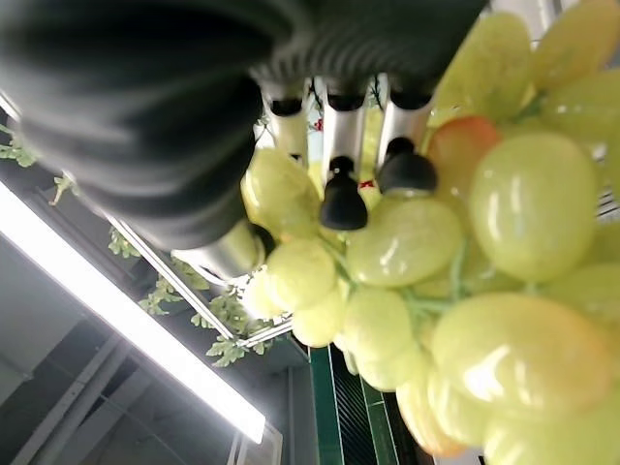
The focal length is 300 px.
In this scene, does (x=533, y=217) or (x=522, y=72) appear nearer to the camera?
(x=533, y=217)

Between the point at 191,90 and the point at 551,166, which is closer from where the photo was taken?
the point at 191,90

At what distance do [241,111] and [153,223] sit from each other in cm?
3.3

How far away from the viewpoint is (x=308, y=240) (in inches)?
4.31

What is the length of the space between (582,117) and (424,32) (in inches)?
2.84

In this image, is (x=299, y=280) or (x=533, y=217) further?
(x=299, y=280)

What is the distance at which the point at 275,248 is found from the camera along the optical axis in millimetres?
109

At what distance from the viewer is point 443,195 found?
99 millimetres

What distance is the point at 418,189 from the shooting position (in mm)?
93

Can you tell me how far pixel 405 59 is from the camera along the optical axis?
69 mm

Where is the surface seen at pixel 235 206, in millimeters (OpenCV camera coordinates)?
(-16, -11, 81)

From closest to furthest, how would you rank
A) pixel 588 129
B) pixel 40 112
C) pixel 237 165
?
pixel 40 112
pixel 237 165
pixel 588 129

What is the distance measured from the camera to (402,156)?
97 millimetres

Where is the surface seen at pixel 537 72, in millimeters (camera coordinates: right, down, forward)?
(90, -66, 113)

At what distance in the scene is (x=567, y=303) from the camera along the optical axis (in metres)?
0.08

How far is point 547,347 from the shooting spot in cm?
7.1

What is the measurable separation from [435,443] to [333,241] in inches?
3.03

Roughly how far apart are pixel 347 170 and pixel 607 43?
3.80 inches

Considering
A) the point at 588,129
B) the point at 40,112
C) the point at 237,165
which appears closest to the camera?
the point at 40,112

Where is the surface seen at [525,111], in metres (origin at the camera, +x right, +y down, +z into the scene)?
(0.086, -0.051, 0.114)

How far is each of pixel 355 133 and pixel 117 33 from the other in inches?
3.08

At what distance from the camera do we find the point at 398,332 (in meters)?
0.10

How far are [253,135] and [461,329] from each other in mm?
76
